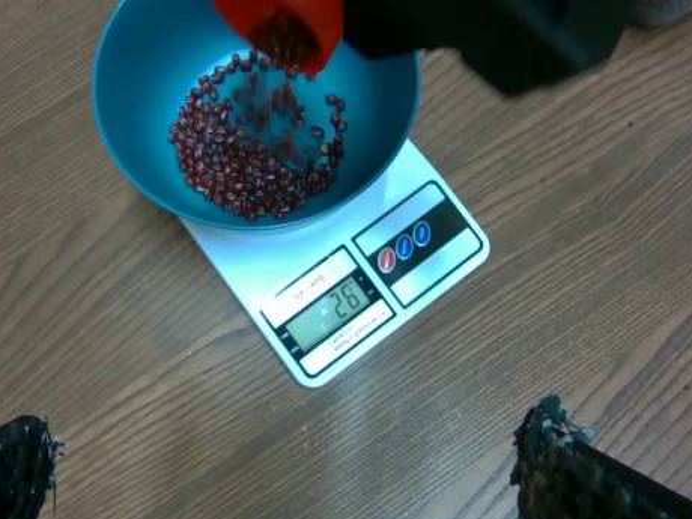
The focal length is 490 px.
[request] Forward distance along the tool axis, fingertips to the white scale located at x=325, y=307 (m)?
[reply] 0.194 m
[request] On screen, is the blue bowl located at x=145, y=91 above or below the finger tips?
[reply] Above
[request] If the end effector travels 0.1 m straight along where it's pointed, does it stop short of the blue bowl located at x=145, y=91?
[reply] Yes
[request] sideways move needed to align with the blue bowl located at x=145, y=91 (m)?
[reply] Left by 0.085 m
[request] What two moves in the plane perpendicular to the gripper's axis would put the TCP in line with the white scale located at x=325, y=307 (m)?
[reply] Right by 0.023 m, down by 0.082 m
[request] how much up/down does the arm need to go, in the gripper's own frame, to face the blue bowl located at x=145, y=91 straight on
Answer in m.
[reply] Up by 0.041 m
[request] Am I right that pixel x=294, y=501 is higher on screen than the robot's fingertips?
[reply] No
